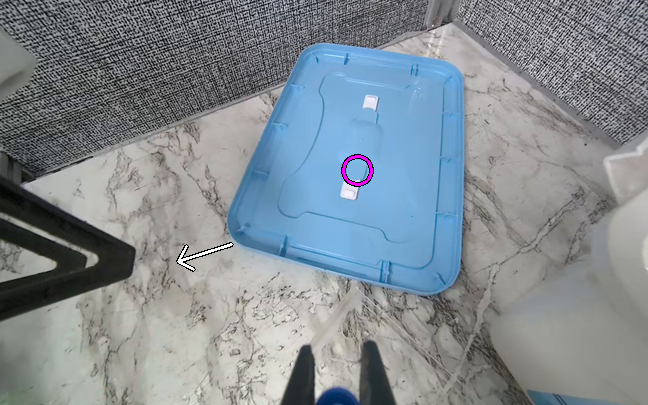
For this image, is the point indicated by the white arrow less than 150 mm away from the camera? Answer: no
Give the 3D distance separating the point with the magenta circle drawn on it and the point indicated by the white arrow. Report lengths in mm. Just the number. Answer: 219
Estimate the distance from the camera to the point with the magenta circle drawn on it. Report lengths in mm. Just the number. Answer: 338
